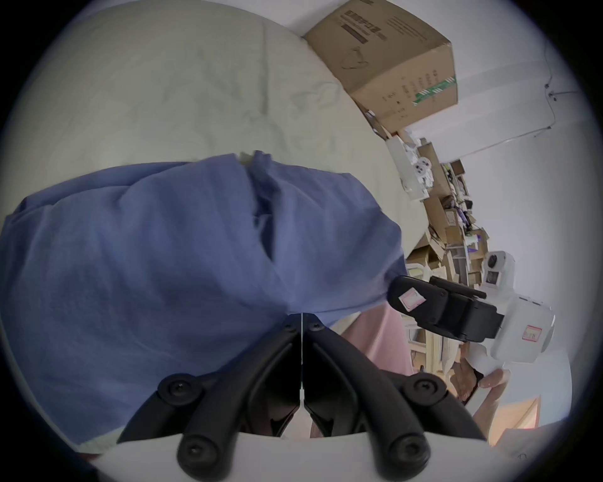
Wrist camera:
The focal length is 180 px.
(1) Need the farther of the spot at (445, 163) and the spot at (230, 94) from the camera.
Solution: spot at (445, 163)
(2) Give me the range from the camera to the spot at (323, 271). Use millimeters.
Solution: 152
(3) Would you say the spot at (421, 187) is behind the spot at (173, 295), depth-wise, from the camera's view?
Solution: Yep
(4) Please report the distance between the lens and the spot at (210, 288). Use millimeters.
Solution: 102
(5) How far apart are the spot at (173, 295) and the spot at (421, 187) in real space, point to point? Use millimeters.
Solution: 776
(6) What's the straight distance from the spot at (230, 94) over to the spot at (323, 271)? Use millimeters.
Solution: 227
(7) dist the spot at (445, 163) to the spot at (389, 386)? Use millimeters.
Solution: 2724
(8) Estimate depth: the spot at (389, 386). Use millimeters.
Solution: 43
